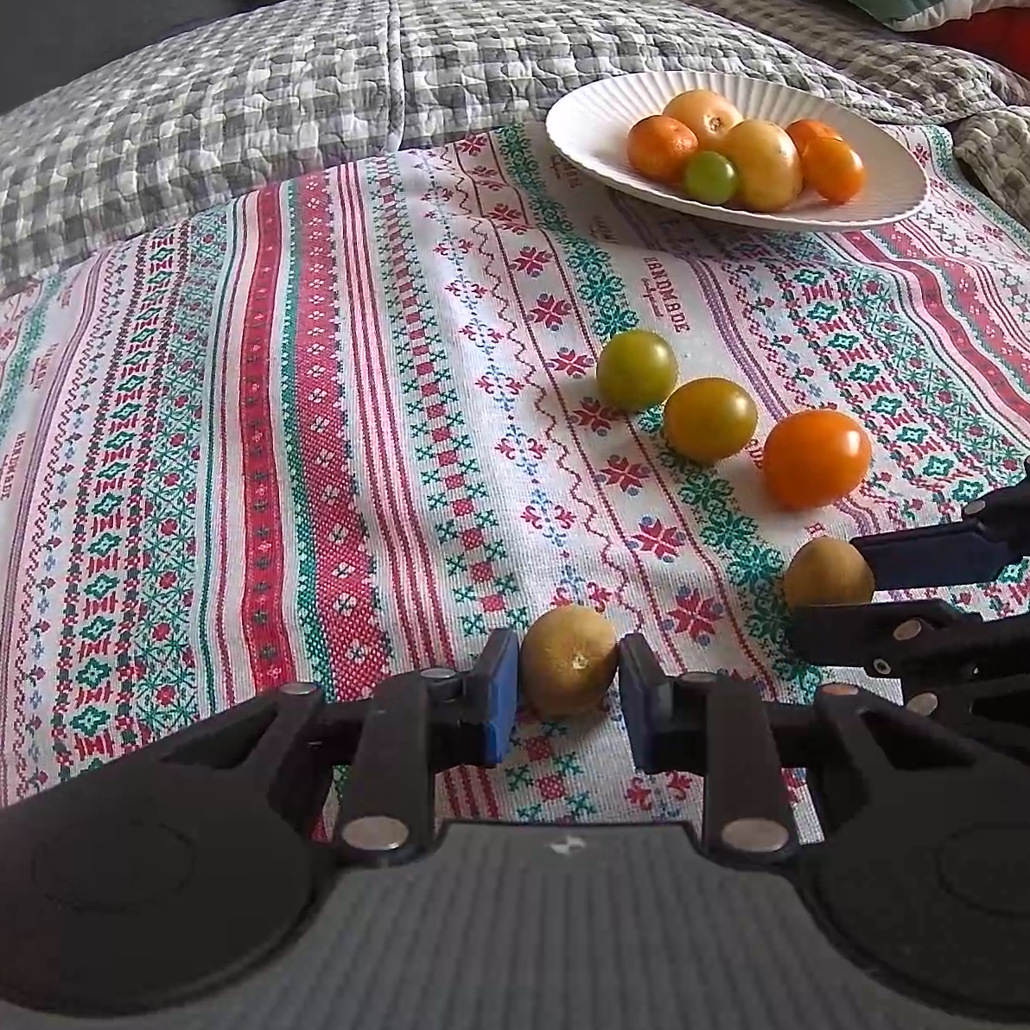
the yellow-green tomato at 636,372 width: 0.03 m
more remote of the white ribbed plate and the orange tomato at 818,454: the white ribbed plate
